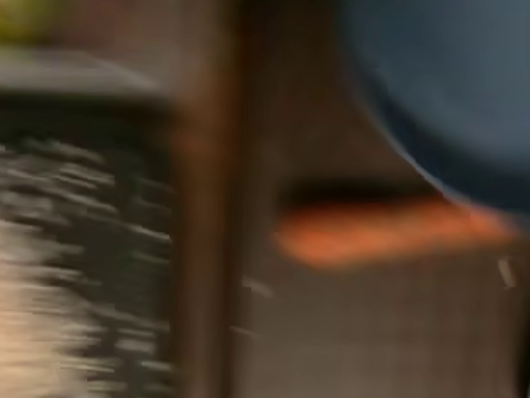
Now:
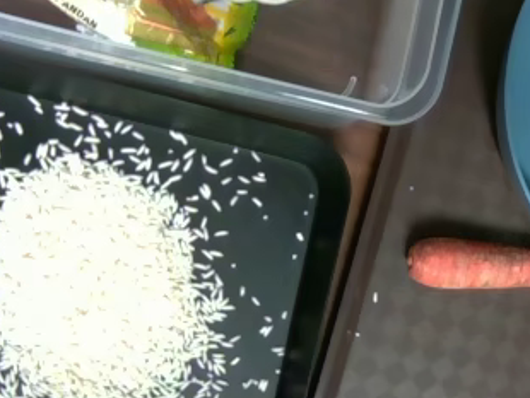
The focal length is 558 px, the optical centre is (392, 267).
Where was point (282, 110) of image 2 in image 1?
[81, 83]
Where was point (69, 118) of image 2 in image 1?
out of view
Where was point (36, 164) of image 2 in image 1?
out of view
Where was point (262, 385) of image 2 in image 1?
out of view
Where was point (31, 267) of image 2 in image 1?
out of view
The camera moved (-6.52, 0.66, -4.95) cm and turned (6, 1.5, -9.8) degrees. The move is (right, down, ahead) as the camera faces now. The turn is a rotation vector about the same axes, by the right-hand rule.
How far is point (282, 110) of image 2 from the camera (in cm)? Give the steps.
Same point in image 1: (81, 83)
Lens distortion: small
Without the rotation = (81, 83) rotated by (-6, -1.5, 9.8) degrees = (103, 94)
Parallax in x = 103 − 282 = -179 px
Pixels from centre = 103 − 392 = -289 px
Depth = (focal length × move right − pixels from centre × move ahead) ÷ parallax = (558 × (-6.52) − (-289) × (-4.95)) ÷ (-179) = (-3638.16 − 1430.55) ÷ (-179) = -5068.71 ÷ (-179) = 28.3 cm
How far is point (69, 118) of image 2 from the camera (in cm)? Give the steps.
Same point in image 1: out of view, so can't triangulate
Estimated depth ≈ 26.0 cm
